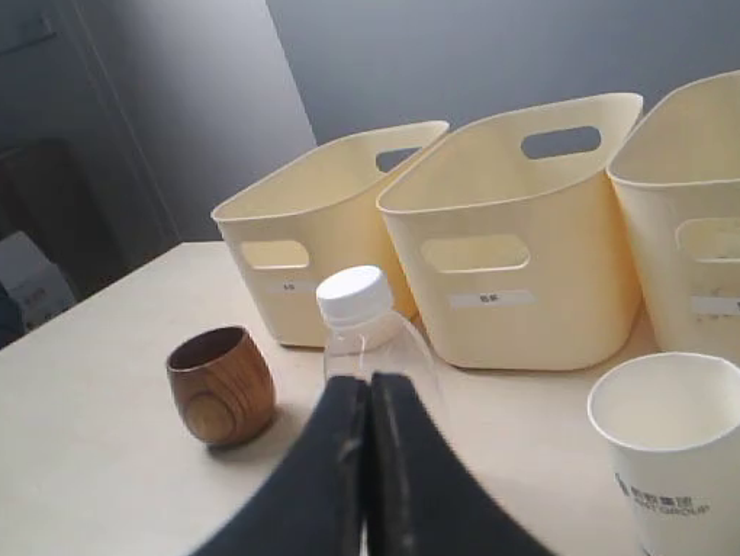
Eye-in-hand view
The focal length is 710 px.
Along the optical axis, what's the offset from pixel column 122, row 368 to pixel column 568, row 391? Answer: about -28.0 cm
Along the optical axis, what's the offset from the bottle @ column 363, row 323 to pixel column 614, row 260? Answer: about 10.6 cm
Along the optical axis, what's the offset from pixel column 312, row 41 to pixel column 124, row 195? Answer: about 75.3 cm
